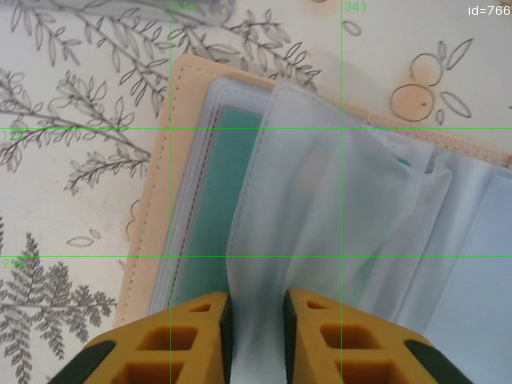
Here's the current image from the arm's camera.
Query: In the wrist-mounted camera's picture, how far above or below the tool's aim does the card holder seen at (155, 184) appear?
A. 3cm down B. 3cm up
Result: B
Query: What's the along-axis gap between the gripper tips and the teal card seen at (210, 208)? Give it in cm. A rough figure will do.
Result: 2cm
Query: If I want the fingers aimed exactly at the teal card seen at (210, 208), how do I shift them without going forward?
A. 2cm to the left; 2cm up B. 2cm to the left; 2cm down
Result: A
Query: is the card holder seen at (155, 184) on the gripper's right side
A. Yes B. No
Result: B
